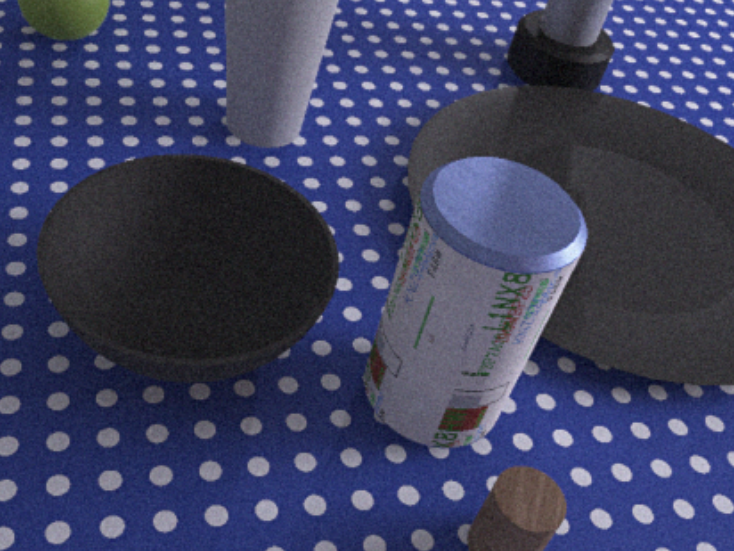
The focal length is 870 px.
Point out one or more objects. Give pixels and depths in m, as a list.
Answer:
- cylinder [515,521]: 0.339 m
- can [469,298]: 0.332 m
- bowl [187,266]: 0.444 m
- plate [660,236]: 0.541 m

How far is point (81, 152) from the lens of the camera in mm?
498

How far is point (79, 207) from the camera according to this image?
1.339 feet

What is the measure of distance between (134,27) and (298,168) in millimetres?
184

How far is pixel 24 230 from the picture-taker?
44.5cm

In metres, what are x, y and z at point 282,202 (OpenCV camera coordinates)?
(-0.043, -0.037, 0.439)

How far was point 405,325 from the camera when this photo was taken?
0.362m

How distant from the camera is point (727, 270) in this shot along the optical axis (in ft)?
1.740

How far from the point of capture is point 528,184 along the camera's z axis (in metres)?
0.351

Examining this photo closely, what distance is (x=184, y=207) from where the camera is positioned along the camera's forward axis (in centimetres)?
44.6

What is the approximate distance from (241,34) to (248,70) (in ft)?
0.073

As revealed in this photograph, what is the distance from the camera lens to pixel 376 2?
2.283ft

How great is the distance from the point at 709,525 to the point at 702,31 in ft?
1.651

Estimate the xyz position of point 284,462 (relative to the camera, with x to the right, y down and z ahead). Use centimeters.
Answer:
(-3.6, 8.2, 38.1)
